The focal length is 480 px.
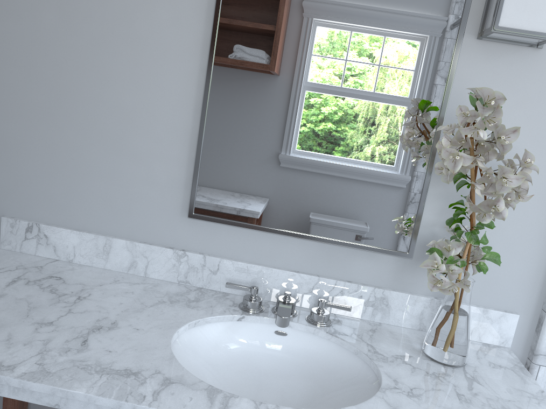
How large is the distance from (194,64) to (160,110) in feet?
0.56

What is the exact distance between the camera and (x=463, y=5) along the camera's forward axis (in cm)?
129

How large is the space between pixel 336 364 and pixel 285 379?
5.8 inches

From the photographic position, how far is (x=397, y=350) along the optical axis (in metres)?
1.32

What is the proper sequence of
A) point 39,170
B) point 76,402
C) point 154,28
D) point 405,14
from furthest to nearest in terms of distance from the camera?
1. point 39,170
2. point 154,28
3. point 405,14
4. point 76,402

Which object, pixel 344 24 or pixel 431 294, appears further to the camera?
pixel 431 294

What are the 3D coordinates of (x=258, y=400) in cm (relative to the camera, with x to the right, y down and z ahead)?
(-4, 51, 125)

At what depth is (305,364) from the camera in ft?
4.50

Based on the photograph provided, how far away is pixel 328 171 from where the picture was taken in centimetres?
141

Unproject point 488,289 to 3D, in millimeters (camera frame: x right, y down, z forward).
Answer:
(652, 259, 1449)

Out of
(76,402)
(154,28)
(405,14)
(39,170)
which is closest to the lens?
(76,402)

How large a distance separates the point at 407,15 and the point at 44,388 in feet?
4.12

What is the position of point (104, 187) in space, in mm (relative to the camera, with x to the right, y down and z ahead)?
(-537, -56, 1518)

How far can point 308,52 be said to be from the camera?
1.35m

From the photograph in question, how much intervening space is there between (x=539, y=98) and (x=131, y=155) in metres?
1.21

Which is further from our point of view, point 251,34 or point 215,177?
point 215,177

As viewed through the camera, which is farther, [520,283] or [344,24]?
[520,283]

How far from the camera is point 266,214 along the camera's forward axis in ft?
4.77

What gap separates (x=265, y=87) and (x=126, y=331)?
0.76m

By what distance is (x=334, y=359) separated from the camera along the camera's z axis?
4.40ft

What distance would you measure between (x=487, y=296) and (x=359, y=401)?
0.56 meters

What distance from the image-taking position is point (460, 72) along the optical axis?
1.35 metres

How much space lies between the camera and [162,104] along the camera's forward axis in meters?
1.45
